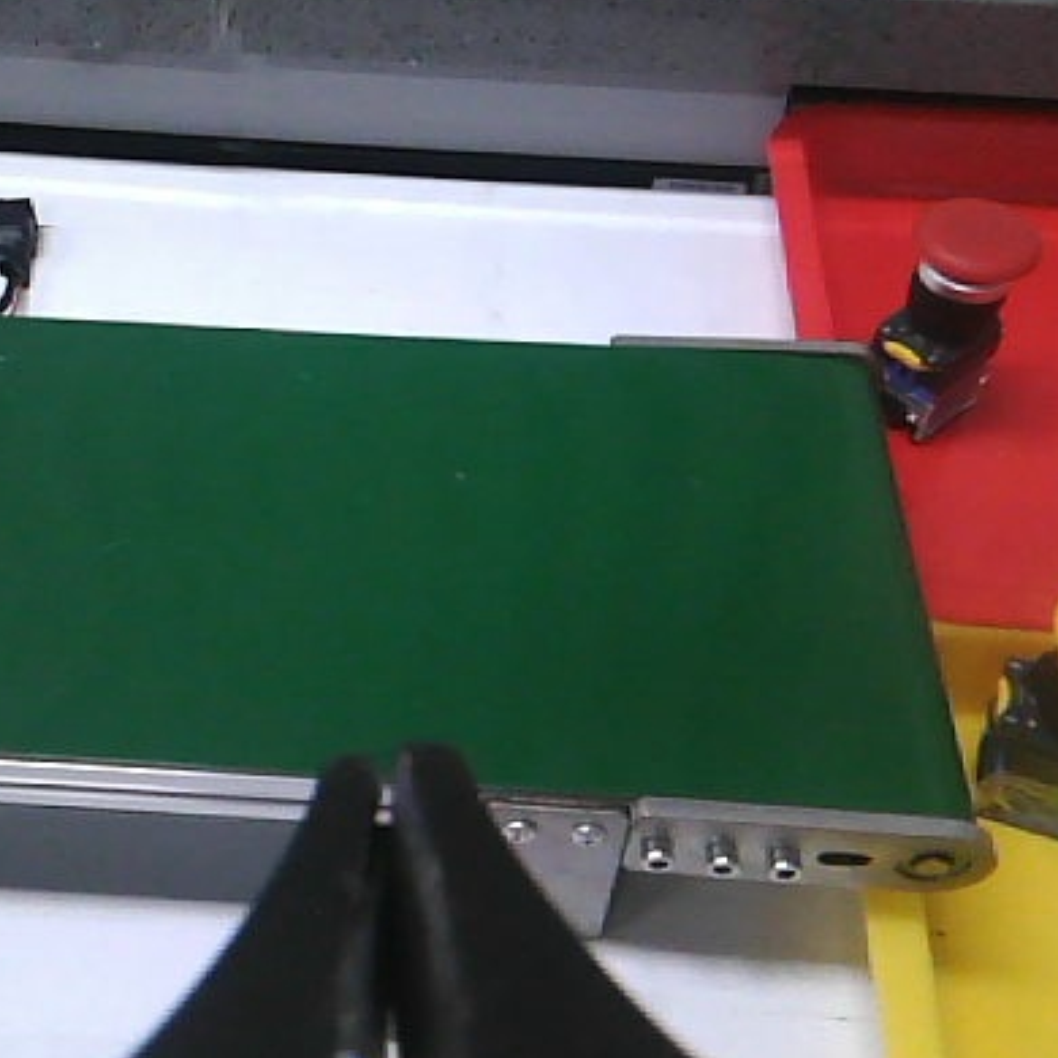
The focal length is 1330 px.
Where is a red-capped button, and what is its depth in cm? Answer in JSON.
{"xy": [972, 240], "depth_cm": 41.5}
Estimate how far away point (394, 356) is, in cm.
39.4
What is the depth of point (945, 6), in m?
0.477
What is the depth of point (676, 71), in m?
0.511
